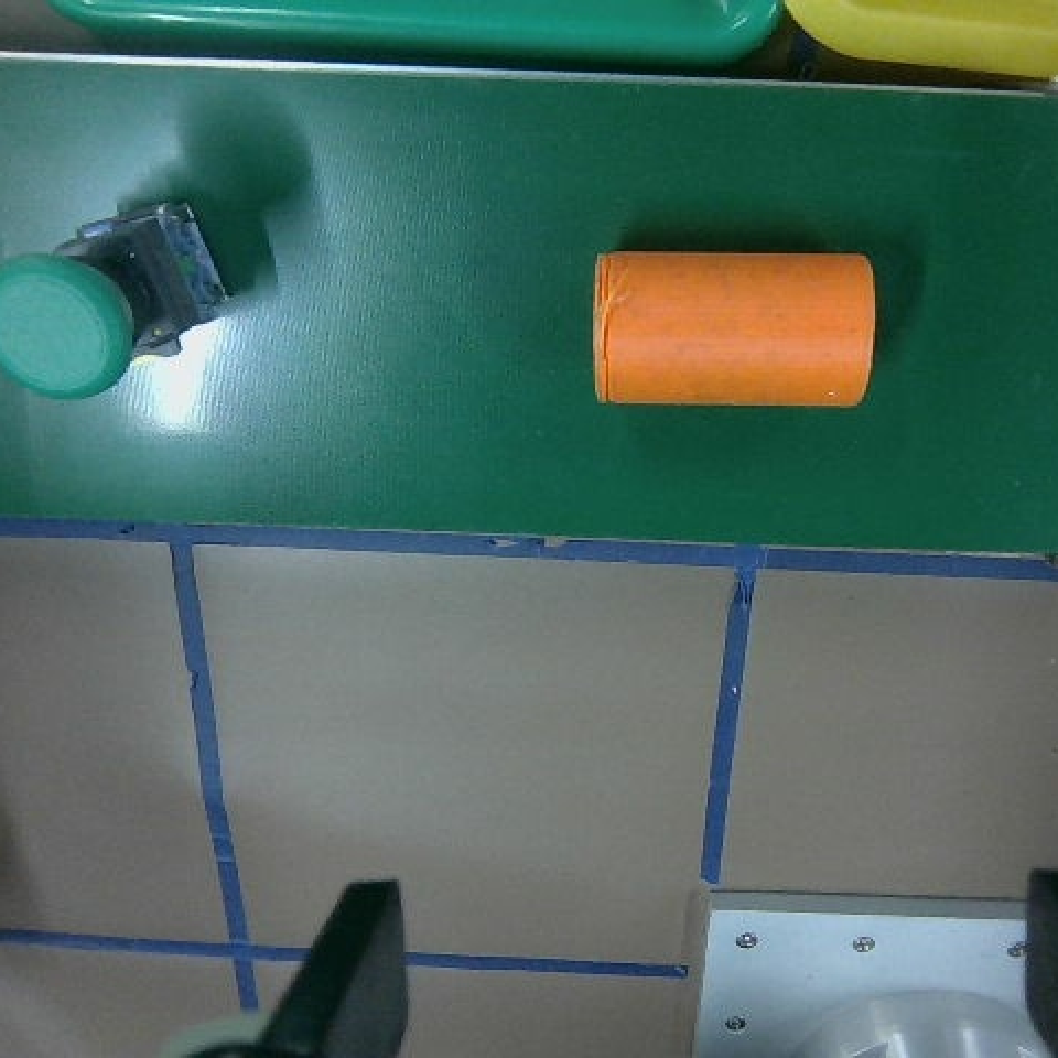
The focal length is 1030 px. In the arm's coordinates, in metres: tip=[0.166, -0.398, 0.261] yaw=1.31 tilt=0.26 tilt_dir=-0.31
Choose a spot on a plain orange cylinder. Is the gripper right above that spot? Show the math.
Plain orange cylinder: at (695, 329)
Where the gripper would land: (673, 480)
Gap right in the image ≈ 0.006 m
Gap up in the image ≈ 0.060 m
Image right, in the arm's axes = (cos(yaw), sin(yaw)) = (cos(1.31), sin(1.31)) = (0.258, 0.966)
Image up, in the arm's axes = (-sin(yaw), cos(yaw)) = (-0.966, 0.258)
Move = gap right × image right + gap up × image up = 0.006 × (0.258, 0.966) + 0.060 × (-0.966, 0.258) = (-0.056, 0.021) m
Goal = tip + move = (0.166, -0.398) + (-0.056, 0.021) = (0.110, -0.377) m
Length of the move = √((-0.056)² + 0.021²) = 0.060 m
Lined up (within 0.02 m)? 0.060 ≥ 0.02, so no
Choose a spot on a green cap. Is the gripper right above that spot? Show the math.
Green cap: at (58, 320)
Where the gripper would land: (673, 480)
Gap right in the image ≈ -0.160 m
Gap up in the image ≈ 0.070 m
Image right, in the arm's axes = (cos(yaw), sin(yaw)) = (cos(1.31), sin(1.31)) = (0.258, 0.966)
Image up, in the arm's axes = (-sin(yaw), cos(yaw)) = (-0.966, 0.258)
Move = gap right × image right + gap up × image up = -0.160 × (0.258, 0.966) + 0.070 × (-0.966, 0.258) = (-0.109, -0.137) m
Goal = tip + move = (0.166, -0.398) + (-0.109, -0.137) = (0.057, -0.535) m
Length of the move = √((-0.109)² + (-0.137)²) = 0.175 m
Lined up (within 0.02 m)? 0.175 ≥ 0.02, so no
